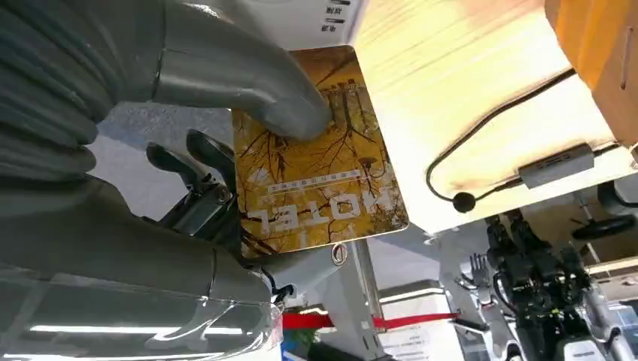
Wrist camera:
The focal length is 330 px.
Which one is less deep in the scene, pixel x=460, y=204 or pixel x=521, y=278? Format: JSON
Answer: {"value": "pixel x=460, y=204"}
What's the camera's distance to pixel x=543, y=276? (Unit: meters) Format: JSON
Answer: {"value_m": 1.71}
How far off is pixel x=552, y=274 from whoever took this picture? (Unit: meters) Format: JSON
Answer: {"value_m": 1.71}
Give me the direct distance from pixel x=521, y=278 to pixel x=543, y=276. (Unit: meters) Format: JSON
Answer: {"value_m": 0.13}
